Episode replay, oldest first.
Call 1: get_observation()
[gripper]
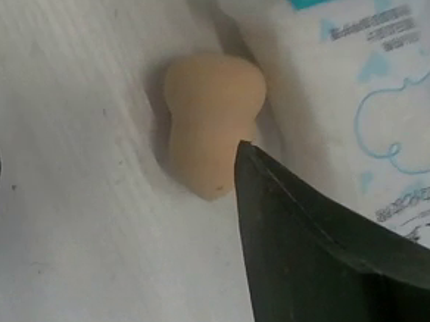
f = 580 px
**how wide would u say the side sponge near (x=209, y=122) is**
34 millimeters wide.

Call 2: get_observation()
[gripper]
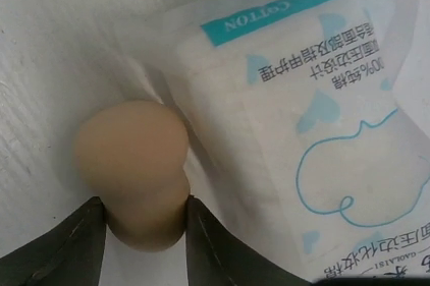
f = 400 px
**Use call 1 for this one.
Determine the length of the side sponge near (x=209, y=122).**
around 52 millimeters

